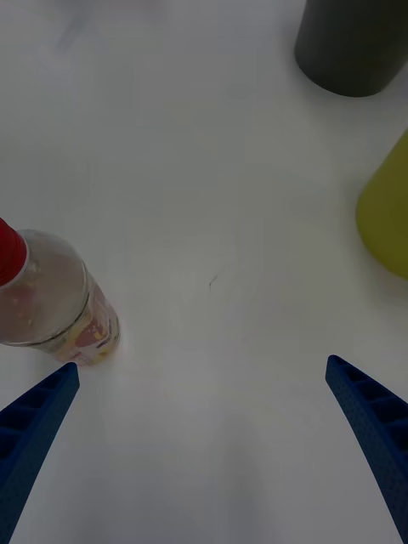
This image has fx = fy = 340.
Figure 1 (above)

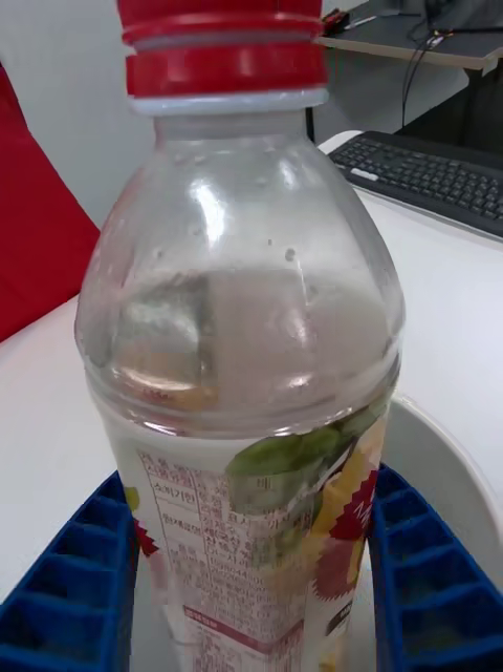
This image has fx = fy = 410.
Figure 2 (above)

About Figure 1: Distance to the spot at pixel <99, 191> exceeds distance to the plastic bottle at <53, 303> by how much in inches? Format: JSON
{"result_in": 8.0}
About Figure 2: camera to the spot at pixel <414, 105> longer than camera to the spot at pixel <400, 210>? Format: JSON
{"result": true}
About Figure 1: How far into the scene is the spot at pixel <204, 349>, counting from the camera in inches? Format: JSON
{"result_in": 12.8}
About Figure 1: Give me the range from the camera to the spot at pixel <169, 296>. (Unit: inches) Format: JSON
{"result_in": 13.4}
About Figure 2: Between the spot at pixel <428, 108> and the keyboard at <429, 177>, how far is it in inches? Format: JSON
{"result_in": 72.5}
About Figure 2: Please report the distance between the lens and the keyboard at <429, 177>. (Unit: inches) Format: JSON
{"result_in": 27.5}
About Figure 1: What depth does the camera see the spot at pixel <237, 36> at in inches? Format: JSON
{"result_in": 19.6}
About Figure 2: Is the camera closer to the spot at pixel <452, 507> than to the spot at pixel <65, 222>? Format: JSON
{"result": true}
